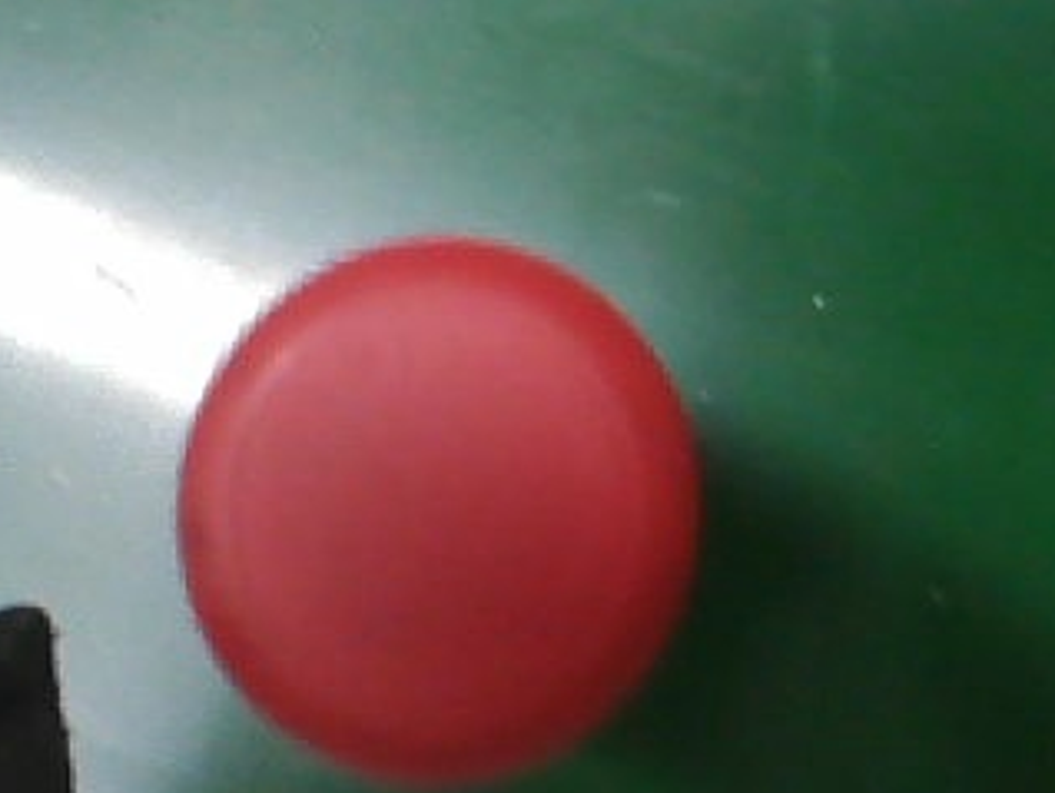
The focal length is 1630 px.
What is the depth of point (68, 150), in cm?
19.6
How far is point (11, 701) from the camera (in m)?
0.101
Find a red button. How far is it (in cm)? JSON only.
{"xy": [442, 472], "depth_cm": 12.2}
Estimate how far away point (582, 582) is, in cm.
12.1
